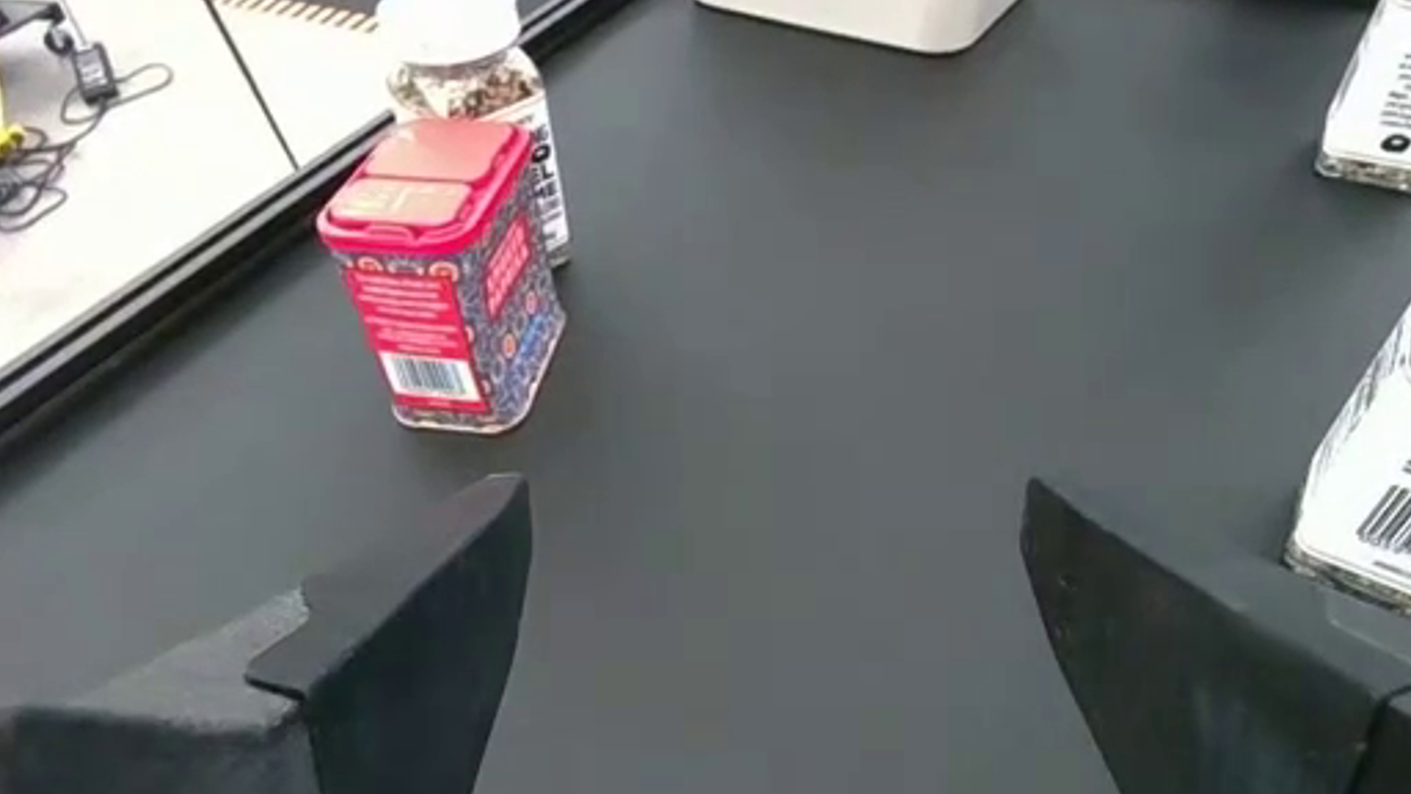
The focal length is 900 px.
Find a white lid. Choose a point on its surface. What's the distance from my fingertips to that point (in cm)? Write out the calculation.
Where the fingertips would meet: at (773, 530), depth ~ 11.0 cm
White lid: at (447, 17), depth ~ 29.4 cm
Ahead = object depth - fingertip depth = 29.4 - 11.0 = 18.4 cm
Right of the fingertips ~ -9.0 cm
Down from the fingertips ~ -13.7 cm
Straight-line distance = sqrt(ahead**2 + right**2 + down**2) = sqrt(18.4**2 + (-9.0)**2 + (-13.7)**2) = 24.6 cm
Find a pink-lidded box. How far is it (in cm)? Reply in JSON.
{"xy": [428, 227], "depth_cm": 24.3}
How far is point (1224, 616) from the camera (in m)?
0.071
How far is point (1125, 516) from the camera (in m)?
0.091
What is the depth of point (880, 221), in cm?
37.0
